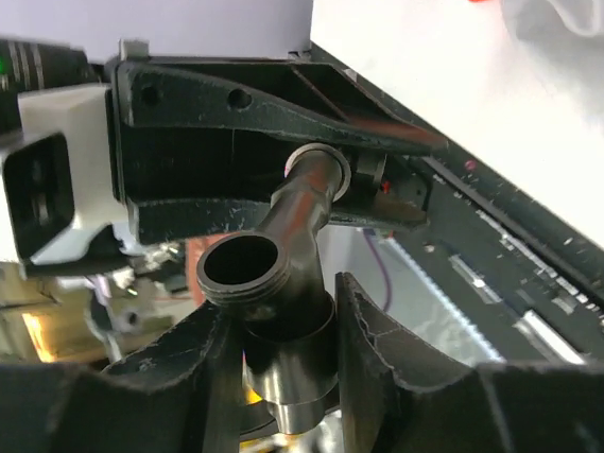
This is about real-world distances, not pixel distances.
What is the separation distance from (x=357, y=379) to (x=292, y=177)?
3.17 inches

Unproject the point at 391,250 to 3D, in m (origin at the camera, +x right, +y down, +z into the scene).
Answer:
(0.116, 0.032, 0.600)

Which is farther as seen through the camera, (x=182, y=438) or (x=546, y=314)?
(x=546, y=314)

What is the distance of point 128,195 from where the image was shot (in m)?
0.19

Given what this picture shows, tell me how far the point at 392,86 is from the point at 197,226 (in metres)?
0.41

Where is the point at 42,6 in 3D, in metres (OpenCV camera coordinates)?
(-0.340, -0.289, 0.594)

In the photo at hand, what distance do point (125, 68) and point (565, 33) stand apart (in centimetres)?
24.0

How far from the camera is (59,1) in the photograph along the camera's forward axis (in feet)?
1.96

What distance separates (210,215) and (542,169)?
300 mm

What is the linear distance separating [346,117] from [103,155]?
0.337ft

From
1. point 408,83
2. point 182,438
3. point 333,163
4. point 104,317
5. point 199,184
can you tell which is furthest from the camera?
point 104,317

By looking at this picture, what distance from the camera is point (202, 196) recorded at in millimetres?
194

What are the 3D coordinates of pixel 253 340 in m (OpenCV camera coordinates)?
(-0.013, 0.029, 0.118)

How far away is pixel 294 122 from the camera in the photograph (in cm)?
17.7

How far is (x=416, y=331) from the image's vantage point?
22.81 inches

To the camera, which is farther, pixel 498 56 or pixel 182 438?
pixel 498 56

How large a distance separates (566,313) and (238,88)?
33.9 cm

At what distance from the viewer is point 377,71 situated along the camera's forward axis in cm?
56.1

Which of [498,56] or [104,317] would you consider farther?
[104,317]

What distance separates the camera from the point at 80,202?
192 mm

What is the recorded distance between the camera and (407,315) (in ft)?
1.95

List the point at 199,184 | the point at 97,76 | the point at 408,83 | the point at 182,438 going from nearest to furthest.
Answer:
1. the point at 182,438
2. the point at 199,184
3. the point at 97,76
4. the point at 408,83

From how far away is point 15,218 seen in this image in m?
0.15
